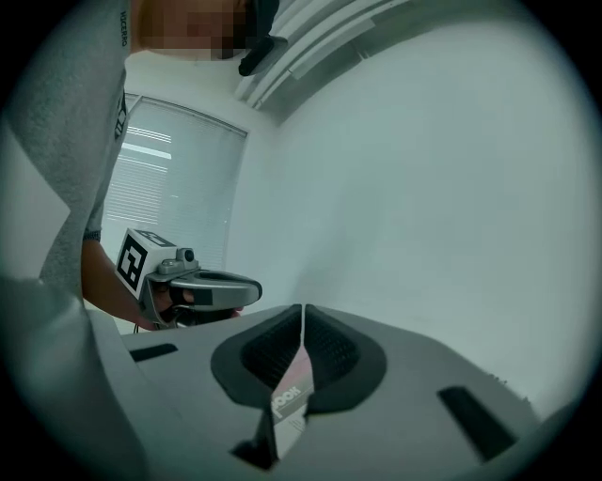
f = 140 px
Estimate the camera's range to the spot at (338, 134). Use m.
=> 0.588
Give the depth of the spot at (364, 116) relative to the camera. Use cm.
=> 48.0
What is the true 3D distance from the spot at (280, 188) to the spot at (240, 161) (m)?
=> 0.502
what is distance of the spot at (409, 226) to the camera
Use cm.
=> 37.3
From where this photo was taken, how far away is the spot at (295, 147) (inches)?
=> 33.6
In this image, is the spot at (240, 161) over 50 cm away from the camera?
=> Yep
